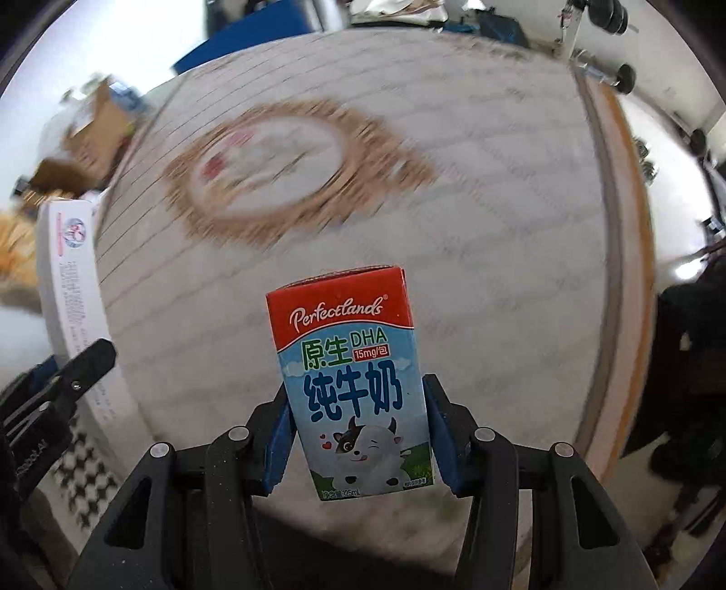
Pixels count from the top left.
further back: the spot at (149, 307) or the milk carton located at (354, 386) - The spot at (149, 307)
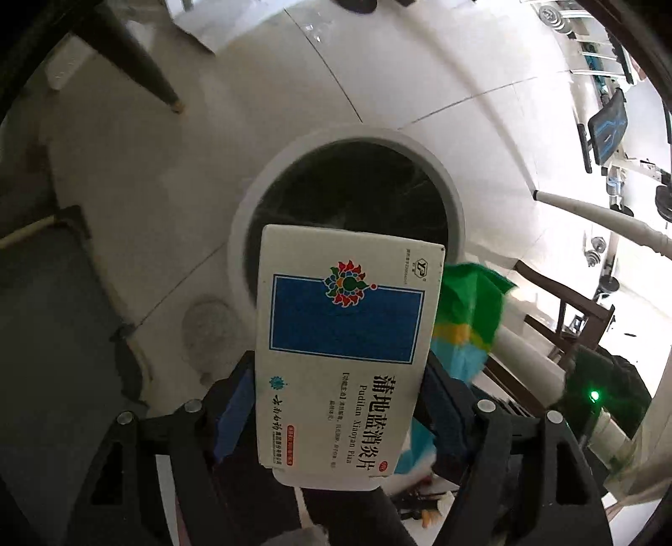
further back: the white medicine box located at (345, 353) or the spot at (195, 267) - The spot at (195, 267)
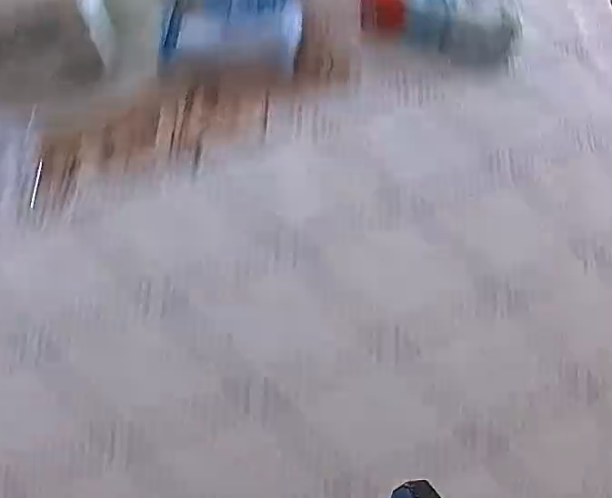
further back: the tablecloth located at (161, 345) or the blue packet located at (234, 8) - The blue packet
